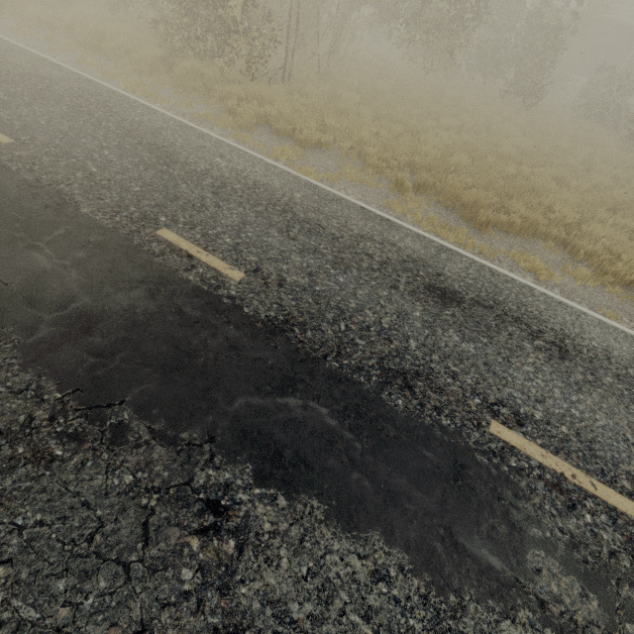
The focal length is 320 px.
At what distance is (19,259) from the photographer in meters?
3.78

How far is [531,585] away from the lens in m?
2.56

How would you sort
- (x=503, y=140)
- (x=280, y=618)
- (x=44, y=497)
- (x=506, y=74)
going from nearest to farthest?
1. (x=280, y=618)
2. (x=44, y=497)
3. (x=503, y=140)
4. (x=506, y=74)

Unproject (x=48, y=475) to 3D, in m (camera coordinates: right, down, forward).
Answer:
(-2.10, 1.24, 2.47)

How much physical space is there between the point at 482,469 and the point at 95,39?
17.1 metres

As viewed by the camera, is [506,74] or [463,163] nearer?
[463,163]

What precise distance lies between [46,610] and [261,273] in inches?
141

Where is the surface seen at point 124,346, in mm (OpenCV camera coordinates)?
(-2000, 303, 3291)

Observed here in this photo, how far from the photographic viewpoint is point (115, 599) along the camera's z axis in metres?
2.11

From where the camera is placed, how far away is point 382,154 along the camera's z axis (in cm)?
837

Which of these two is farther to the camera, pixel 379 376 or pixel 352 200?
pixel 352 200

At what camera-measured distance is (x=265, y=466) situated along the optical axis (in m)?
2.79

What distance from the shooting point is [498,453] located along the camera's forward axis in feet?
10.8

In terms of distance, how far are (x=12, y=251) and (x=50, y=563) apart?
3.52 meters

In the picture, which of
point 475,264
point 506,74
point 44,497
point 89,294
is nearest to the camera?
point 44,497

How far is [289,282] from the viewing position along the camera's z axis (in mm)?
4410

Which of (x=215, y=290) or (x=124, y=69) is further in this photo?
(x=124, y=69)

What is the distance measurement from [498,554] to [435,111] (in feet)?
48.3

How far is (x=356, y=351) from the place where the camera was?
12.5ft

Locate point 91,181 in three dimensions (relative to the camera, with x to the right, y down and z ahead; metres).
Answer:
(-3.62, -2.17, 5.09)

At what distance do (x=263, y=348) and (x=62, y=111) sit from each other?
285 inches

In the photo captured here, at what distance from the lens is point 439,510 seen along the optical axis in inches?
111

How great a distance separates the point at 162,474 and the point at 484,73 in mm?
27446
